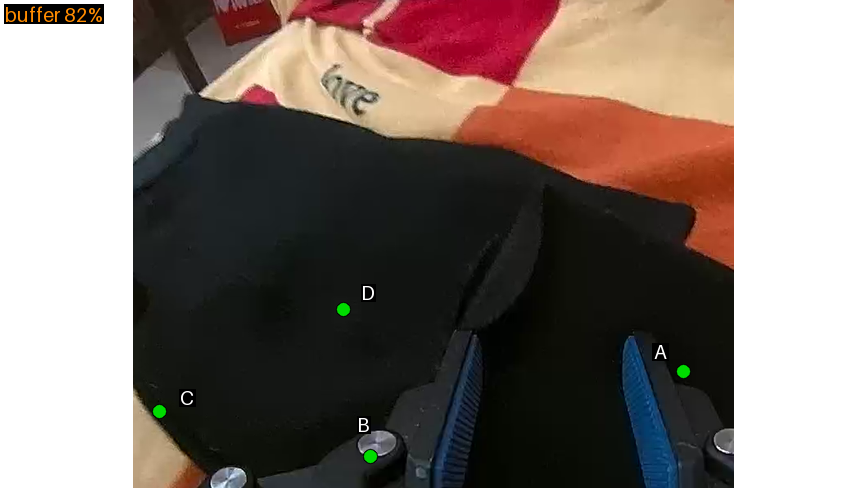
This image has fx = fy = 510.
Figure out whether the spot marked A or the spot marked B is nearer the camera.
Pretty sure it's the spot marked B.
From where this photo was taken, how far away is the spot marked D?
Approximately 16.8 centimetres.
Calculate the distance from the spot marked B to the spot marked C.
Approximately 15.1 centimetres.
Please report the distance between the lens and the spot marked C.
Looks like 18.0 centimetres.
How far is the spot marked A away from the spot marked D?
Somewhere around 10.8 centimetres.
